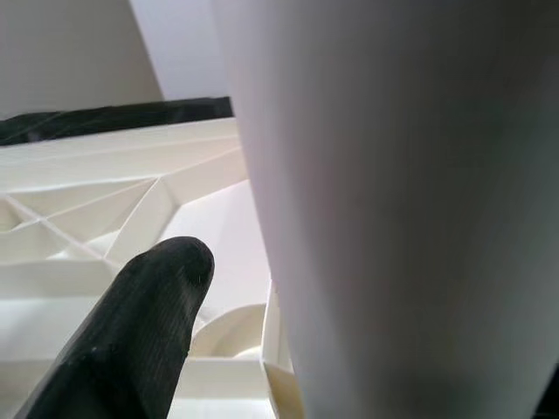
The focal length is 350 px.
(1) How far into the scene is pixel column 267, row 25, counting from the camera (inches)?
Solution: Depth: 3in.
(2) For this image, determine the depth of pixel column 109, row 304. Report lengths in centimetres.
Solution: Its depth is about 6cm.
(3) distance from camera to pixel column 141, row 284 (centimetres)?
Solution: Approximately 7cm.
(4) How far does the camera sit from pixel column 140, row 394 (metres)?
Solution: Maybe 0.06m.
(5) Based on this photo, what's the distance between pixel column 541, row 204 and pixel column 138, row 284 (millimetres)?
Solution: My estimate is 67mm.
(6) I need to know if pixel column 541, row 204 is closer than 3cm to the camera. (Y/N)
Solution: N
